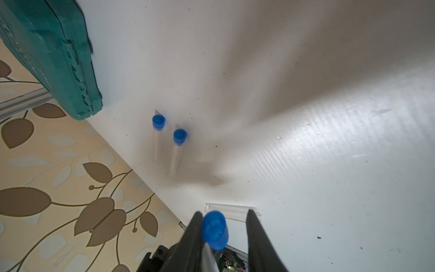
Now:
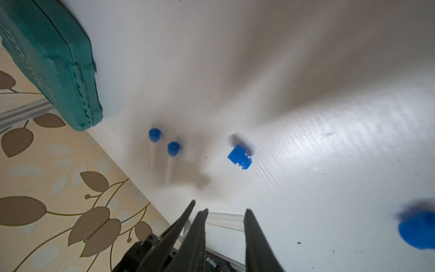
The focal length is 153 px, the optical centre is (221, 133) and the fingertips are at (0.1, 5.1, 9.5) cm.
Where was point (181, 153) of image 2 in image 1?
[188, 141]
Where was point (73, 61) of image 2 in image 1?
[66, 38]
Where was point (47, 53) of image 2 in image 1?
[34, 27]
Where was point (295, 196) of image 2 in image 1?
[322, 187]
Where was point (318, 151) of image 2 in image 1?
[363, 134]
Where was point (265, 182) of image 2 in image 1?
[285, 172]
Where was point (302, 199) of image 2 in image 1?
[331, 191]
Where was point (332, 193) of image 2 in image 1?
[372, 185]
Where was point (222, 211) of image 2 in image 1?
[232, 203]
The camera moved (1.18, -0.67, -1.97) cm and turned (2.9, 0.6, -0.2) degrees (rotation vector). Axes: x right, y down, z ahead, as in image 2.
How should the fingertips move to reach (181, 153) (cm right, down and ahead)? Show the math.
In image 1: (188, 141)
Lens distortion: small
Corrected for the turn = (188, 141) rotated by (-2.9, -0.6, 0.2) degrees = (186, 149)
Parallax in x = 186 - 181 = 5 px, too small to triangulate
Estimated depth ≈ 22.6 cm
Right of the camera ≈ -5.9 cm
Down from the camera ≈ 2.8 cm
Offset = (right, down, depth) - fingertips = (-5.9, 2.8, 22.6) - (0.1, 5.1, 9.5) = (-6.0, -2.3, 13.1) cm
Between the fingers? no
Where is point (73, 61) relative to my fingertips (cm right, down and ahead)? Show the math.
In image 1: (66, 38)
Lens distortion: small
Corrected for the turn = (66, 38) rotated by (-2.9, -0.6, 0.2) degrees = (68, 47)
Parallax in y = 47 - 61 = -14 px
Pixels from centre = 47 - 133 = -86 px
Depth = (focal length × move down - pixels from centre × move ahead) / parallax = (153 × (-0.67) - (-86) × (-1.97)) / (-14) = (-102.51 - 169.42) / (-14) = -271.93 / (-14) = 19.4 cm
Right of the camera ≈ -18.9 cm
Down from the camera ≈ -8.5 cm
Offset = (right, down, depth) - fingertips = (-18.9, -8.5, 19.4) - (0.1, 5.1, 9.5) = (-19.0, -13.6, 9.9) cm
Between the fingers? no
